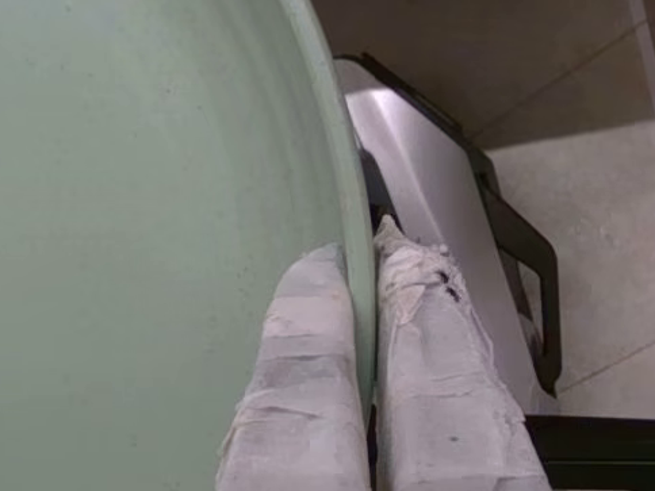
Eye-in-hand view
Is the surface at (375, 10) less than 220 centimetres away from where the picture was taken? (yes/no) yes
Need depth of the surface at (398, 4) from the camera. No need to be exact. The surface at (398, 4) sits about 112 centimetres away.
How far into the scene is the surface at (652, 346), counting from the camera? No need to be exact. I'd estimate 110 centimetres.
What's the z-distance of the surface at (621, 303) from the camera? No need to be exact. Roughly 110 centimetres.
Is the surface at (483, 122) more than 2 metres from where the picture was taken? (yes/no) no
